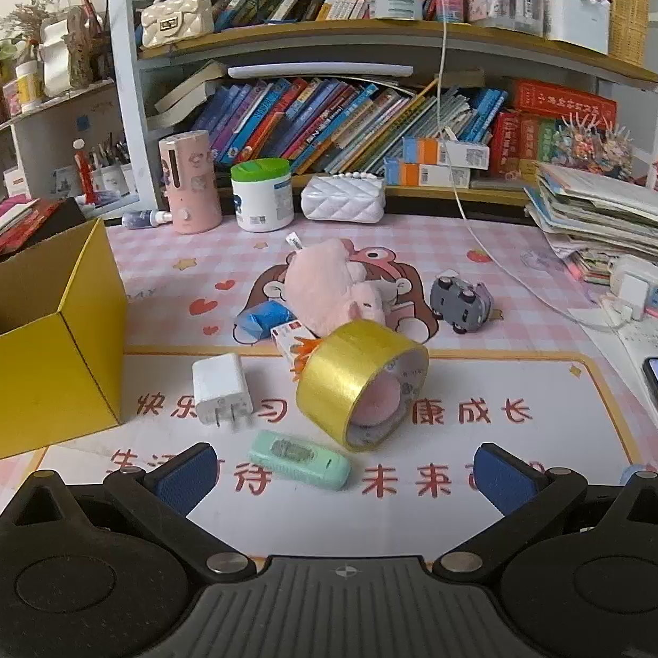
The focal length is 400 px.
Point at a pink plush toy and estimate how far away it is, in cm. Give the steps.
Position in the image: (326, 292)
Endpoints: (283, 296), (362, 280)
Apparent span = √((362 − 283)² + (296 − 280)²) = 81 px
Actual span ≈ 7.6 cm
Distance = focal length × actual span / apparent span = 400 × 7.6 / 81 = 37.5 cm
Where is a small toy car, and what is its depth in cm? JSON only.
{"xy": [462, 304], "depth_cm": 36.5}
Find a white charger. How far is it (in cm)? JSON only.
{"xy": [219, 383], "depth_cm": 30.0}
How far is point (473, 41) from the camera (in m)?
0.514
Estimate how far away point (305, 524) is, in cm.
23.7
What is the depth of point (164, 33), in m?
0.448
